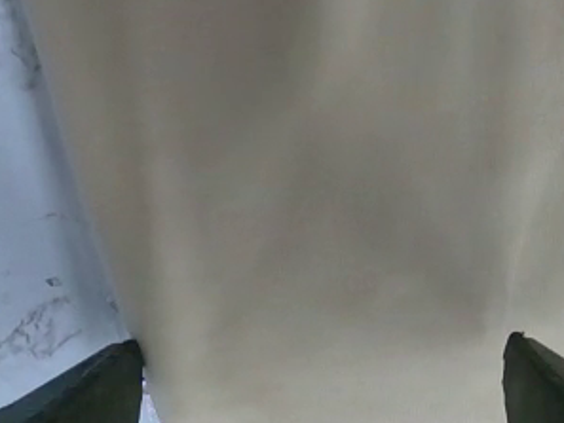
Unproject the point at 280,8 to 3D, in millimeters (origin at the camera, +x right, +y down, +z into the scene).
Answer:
(0, -32, 121)

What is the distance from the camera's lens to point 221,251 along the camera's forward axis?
0.15 meters

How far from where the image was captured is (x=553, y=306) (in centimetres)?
15.5

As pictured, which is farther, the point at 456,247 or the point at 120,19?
the point at 456,247

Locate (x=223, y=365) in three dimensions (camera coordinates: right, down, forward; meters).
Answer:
(-0.013, 0.033, 0.159)

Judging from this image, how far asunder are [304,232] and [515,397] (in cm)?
5.1

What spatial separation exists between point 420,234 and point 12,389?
0.314ft

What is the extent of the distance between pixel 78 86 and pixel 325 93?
0.04 metres

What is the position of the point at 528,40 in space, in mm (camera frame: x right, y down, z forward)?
(41, -28, 124)

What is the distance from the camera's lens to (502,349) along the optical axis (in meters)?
0.16

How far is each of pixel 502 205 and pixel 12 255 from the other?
0.310 ft

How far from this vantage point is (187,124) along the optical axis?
13.1cm

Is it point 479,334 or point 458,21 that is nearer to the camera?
point 458,21

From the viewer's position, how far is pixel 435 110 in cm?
13.1

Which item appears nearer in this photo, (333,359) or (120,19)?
(120,19)

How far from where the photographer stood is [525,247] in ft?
0.48

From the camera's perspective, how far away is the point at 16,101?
12.8 cm

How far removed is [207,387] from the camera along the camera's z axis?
0.533 feet

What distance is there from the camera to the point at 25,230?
0.14 m

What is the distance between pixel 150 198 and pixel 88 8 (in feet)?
0.12

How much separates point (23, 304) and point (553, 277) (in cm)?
10.9
